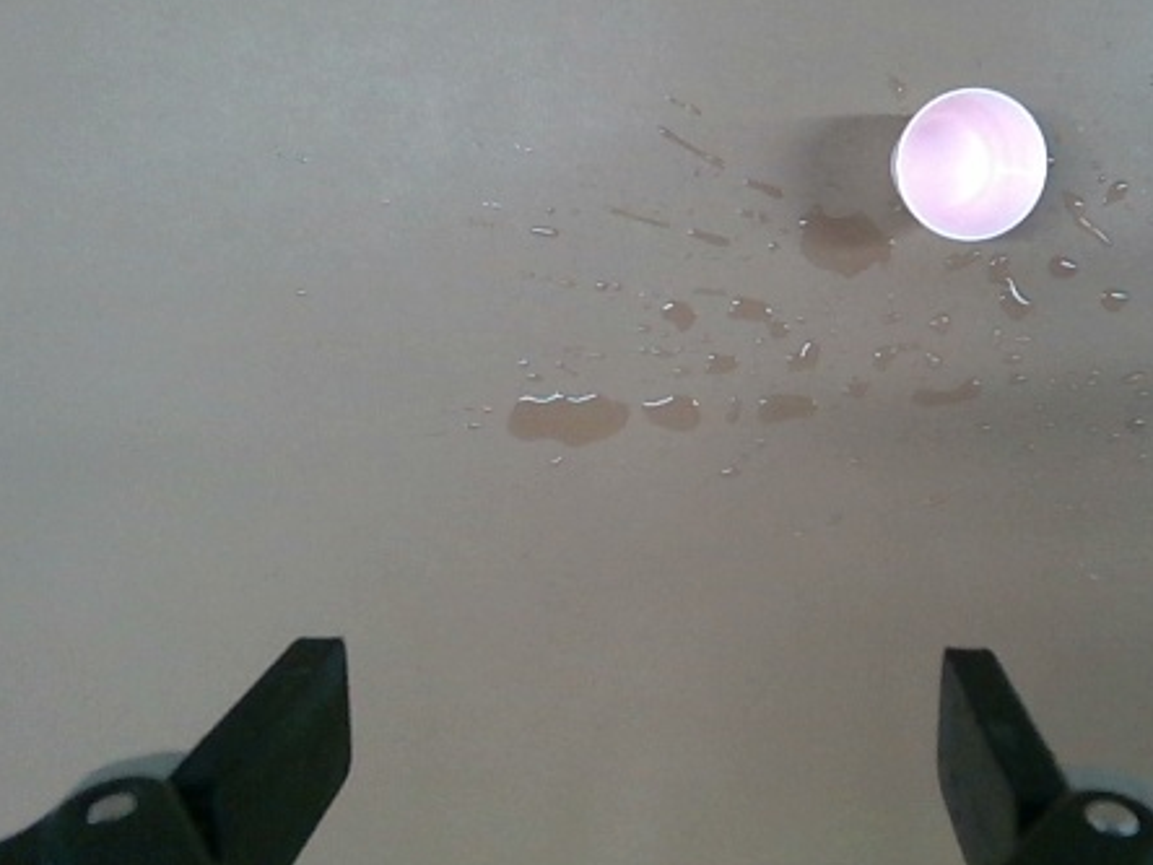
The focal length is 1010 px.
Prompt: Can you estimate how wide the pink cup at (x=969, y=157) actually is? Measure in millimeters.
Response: Approximately 82 mm

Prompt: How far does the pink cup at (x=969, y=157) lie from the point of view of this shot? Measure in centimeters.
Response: Approximately 57.2 cm

